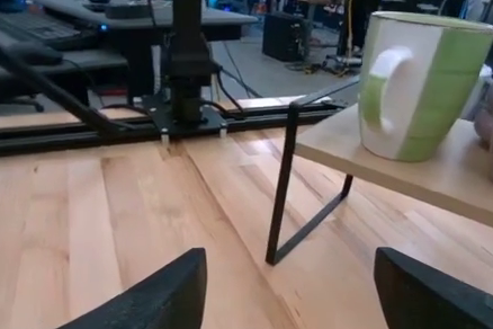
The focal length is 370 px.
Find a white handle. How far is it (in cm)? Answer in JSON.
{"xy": [392, 59], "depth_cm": 24.4}
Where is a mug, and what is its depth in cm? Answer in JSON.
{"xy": [427, 50], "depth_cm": 24.5}
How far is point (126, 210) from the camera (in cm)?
46.8
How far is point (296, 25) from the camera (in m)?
4.684
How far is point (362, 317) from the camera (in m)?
0.348
